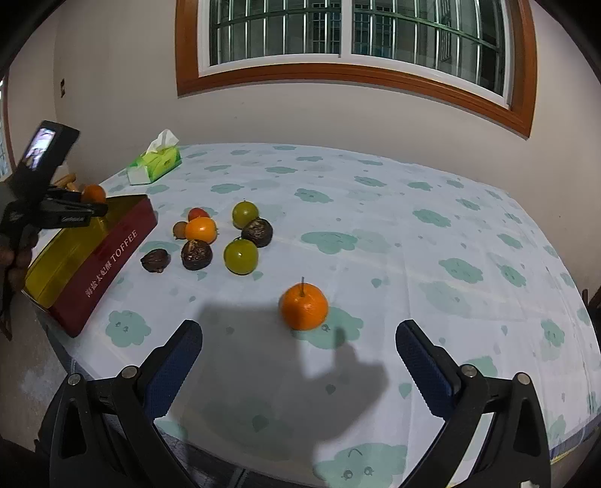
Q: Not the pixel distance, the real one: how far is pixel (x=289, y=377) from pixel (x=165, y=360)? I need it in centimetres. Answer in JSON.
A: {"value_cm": 11.4}
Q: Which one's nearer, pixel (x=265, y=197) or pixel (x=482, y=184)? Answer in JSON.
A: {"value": "pixel (x=265, y=197)"}
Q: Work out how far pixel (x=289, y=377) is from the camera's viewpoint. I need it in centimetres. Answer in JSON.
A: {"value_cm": 16.0}
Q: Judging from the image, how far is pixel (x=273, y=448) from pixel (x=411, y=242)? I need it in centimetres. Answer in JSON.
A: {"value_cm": 28.2}
